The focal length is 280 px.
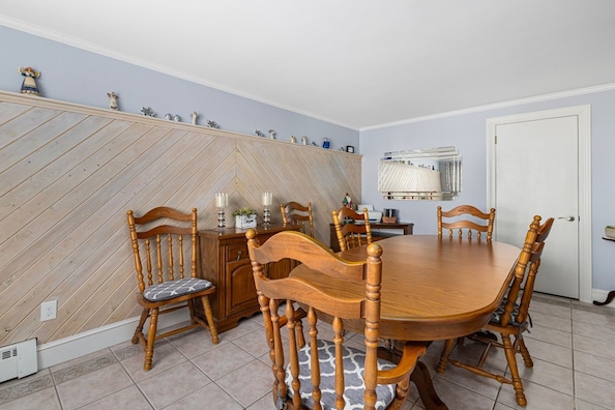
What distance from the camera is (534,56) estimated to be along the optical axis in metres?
2.27

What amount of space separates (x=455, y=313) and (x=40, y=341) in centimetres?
264

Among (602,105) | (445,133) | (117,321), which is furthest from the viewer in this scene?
(445,133)

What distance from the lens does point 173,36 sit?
2.06 metres

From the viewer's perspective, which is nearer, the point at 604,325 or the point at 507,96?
the point at 604,325

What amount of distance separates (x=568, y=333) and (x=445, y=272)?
1868mm

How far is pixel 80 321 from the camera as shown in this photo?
2.13 meters

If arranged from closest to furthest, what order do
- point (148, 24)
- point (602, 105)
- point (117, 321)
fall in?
point (148, 24) → point (117, 321) → point (602, 105)

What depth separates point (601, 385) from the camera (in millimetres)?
1706

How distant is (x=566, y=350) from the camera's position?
210 centimetres

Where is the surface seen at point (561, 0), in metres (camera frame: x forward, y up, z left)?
(1.62, 1.21, -1.51)

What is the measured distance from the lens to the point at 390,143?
4.43 metres

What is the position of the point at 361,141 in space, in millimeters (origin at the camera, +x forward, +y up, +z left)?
(4812, 1105, -947)

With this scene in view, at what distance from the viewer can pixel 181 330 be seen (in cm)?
222

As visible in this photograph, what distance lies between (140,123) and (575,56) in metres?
3.68

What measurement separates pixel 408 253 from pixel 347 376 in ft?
3.67

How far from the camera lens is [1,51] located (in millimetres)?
1880

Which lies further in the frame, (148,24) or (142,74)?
(142,74)

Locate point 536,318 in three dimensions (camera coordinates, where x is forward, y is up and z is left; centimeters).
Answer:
(265, -109, -221)

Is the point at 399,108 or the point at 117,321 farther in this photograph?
the point at 399,108

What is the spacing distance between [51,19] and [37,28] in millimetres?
183

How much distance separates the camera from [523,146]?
11.0 ft

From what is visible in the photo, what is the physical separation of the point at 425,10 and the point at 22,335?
11.1 feet
